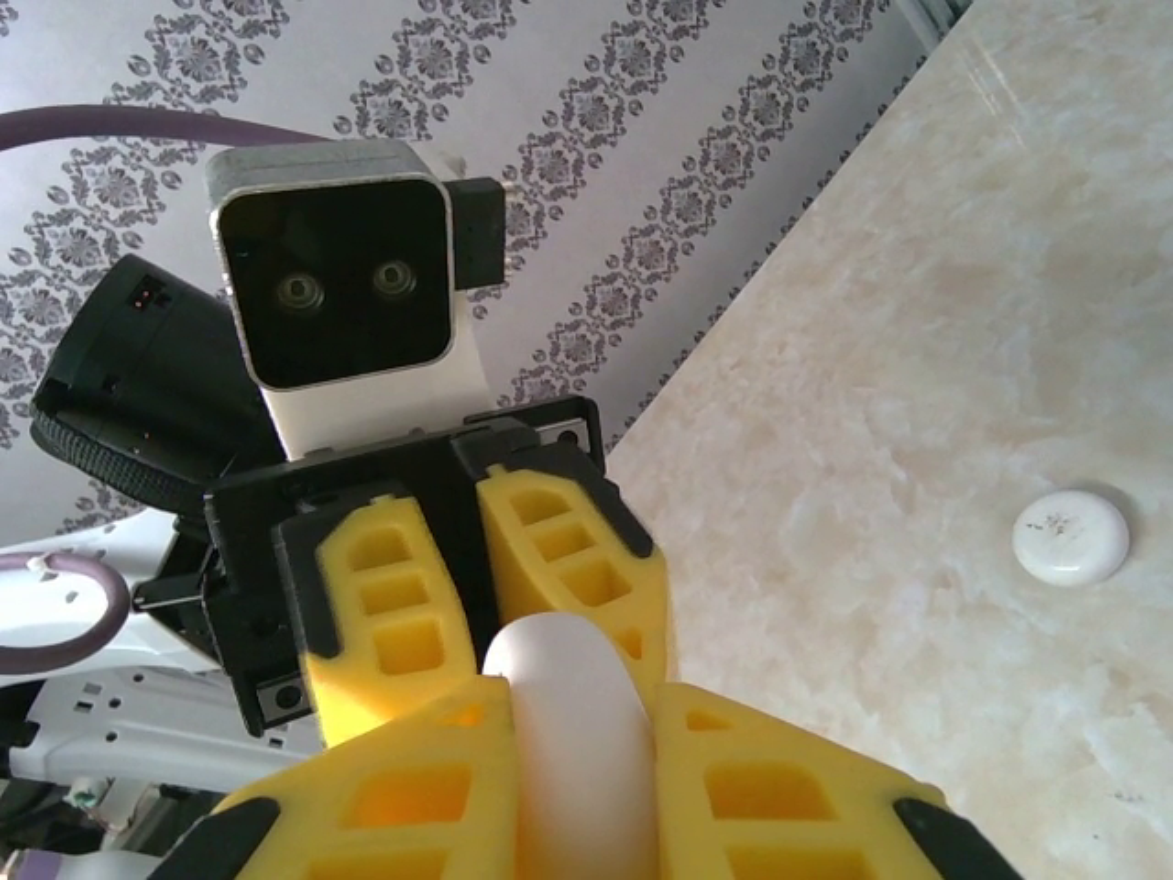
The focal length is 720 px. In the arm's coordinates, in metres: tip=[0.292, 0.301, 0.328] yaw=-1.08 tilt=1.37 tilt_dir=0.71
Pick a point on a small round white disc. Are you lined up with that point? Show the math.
Small round white disc: pixel (1073, 532)
Where the gripper would land, going straight down: (591, 720)
Error right in the image ≈ 0.037 m
Error up in the image ≈ 0.182 m
Image right, in the arm's axes = (cos(yaw), sin(yaw)) = (cos(-1.08), sin(-1.08)) = (0.471, -0.882)
Image up, in the arm's axes = (-sin(yaw), cos(yaw)) = (0.882, 0.471)
Move = error right · image right + error up · image up = 0.037 · (0.471, -0.882) + 0.182 · (0.882, 0.471) = (0.178, 0.053) m
New position = tip + move = (0.292, 0.301) + (0.178, 0.053) = (0.470, 0.354) m
Length of the move = √(0.178² + 0.053²) = 0.186 m
Lined up (within 0.02 m)? 0.186 ≥ 0.02, so no
